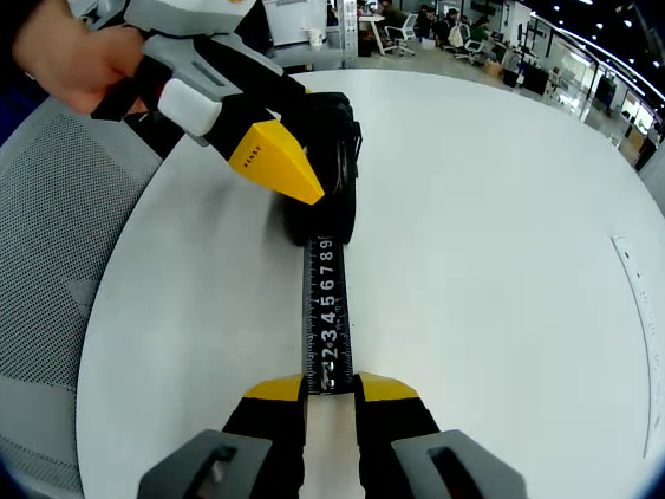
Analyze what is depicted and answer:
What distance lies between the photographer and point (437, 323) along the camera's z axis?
0.138 meters

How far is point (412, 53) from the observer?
337.4cm

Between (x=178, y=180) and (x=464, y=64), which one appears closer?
(x=178, y=180)

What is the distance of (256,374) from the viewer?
0.126m

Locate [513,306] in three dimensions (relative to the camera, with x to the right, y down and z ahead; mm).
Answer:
(126, 38, 138)

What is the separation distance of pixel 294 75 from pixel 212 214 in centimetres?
39.1

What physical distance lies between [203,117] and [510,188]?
0.263m

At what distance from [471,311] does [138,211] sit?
32.2 centimetres

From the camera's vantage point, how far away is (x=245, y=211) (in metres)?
0.197

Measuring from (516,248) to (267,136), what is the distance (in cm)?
19.5

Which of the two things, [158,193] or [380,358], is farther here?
[158,193]

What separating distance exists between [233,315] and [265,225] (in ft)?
0.240

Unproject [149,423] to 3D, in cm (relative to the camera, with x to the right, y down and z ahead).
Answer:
(-12.0, 11.5, 10.1)

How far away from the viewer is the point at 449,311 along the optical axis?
141 millimetres

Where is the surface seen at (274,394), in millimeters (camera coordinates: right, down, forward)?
(-21, 54, 81)

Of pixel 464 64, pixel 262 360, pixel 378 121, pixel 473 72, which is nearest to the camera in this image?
pixel 262 360

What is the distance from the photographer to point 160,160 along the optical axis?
27.4 centimetres

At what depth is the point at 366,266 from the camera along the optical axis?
16.2cm

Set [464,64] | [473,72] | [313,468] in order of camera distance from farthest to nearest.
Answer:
[464,64] > [473,72] > [313,468]

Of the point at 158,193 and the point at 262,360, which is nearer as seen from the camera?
the point at 262,360

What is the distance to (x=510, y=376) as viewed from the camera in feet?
0.368

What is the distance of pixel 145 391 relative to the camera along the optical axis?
114mm

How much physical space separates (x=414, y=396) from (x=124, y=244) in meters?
0.270
